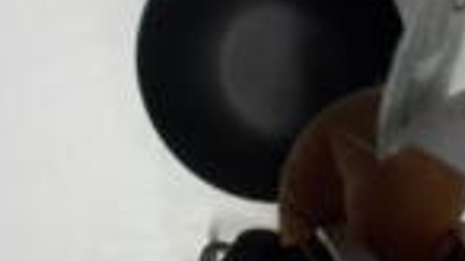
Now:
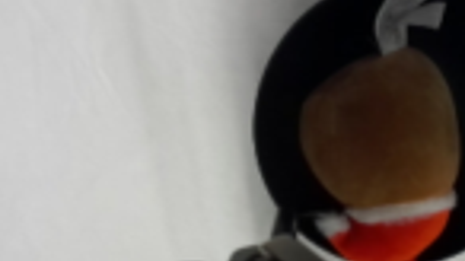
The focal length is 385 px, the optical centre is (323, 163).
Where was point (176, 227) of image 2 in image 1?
[81, 148]
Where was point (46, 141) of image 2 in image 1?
out of view
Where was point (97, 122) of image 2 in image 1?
[7, 35]
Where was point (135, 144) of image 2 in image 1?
[44, 62]
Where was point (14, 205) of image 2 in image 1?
out of view
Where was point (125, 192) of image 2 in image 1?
[33, 108]
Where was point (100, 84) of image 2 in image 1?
out of view
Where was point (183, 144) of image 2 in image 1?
[90, 68]
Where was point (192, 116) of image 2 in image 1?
[101, 41]
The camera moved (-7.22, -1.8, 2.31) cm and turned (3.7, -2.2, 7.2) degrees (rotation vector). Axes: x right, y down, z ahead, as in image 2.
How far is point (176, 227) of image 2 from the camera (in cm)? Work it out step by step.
In image 1: (81, 148)
Lens distortion: small
Without the rotation = (81, 148) rotated by (-3.7, 2.2, -7.2) degrees = (102, 202)
Disparity in x = 102 − 176 = -74 px
Pixels from centre = 102 − 323 = -221 px
Depth = (focal length × move right − pixels from centre × move ahead) / disparity = (385 × (-7.22) − (-221) × 2.31) / (-74) = (-2779.7 − (-510.51)) / (-74) = -2269.19 / (-74) = 30.7 cm
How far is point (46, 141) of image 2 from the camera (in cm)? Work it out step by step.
In image 1: out of view, so can't triangulate
Depth ≈ 29.1 cm
